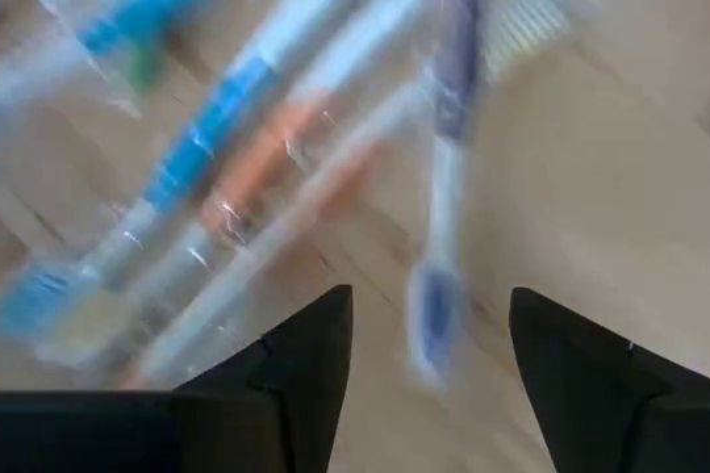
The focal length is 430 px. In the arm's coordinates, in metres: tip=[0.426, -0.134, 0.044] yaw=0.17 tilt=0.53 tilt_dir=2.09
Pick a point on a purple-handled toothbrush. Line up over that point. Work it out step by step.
Purple-handled toothbrush: pixel (439, 225)
Going straight down, the gripper lands at: (445, 312)
Offset right in the picture ≈ -0.001 m
Offset up in the picture ≈ 0.029 m
Picture right, in the arm's axes = (cos(yaw), sin(yaw)) = (cos(0.17), sin(0.17)) = (0.986, 0.169)
Picture up, in the arm's axes = (-sin(yaw), cos(yaw)) = (-0.169, 0.986)
Move = offset right × picture right + offset up × picture up = -0.001 × (0.986, 0.169) + 0.029 × (-0.169, 0.986) = (-0.006, 0.028) m
Target = tip + move = (0.426, -0.134) + (-0.006, 0.028) = (0.420, -0.106) m
Distance to move = √((-0.006)² + 0.028²) = 0.029 m
Lined up before moving (within 0.02 m)? 0.029 ≥ 0.02, so no
